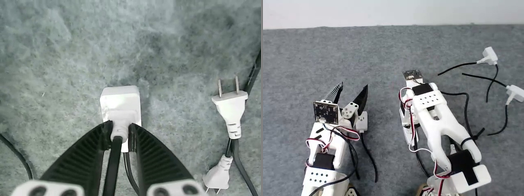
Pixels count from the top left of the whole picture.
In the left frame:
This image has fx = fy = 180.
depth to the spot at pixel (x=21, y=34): 12 cm
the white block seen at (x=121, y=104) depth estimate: 14 cm
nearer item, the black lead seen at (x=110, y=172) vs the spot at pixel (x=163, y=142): the black lead seen at (x=110, y=172)
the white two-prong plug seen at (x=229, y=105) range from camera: 14 cm
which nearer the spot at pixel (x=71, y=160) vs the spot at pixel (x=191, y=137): the spot at pixel (x=71, y=160)
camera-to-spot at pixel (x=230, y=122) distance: 15 cm
